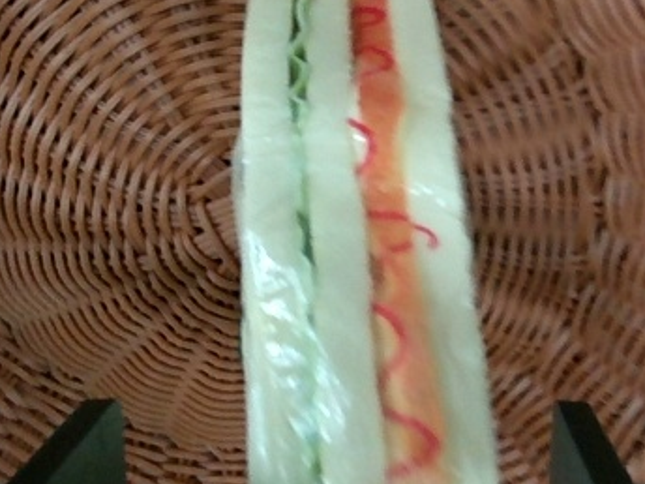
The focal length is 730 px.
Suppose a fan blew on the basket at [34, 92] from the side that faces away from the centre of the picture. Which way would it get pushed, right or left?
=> right
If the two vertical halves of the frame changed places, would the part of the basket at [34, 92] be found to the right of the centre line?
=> yes
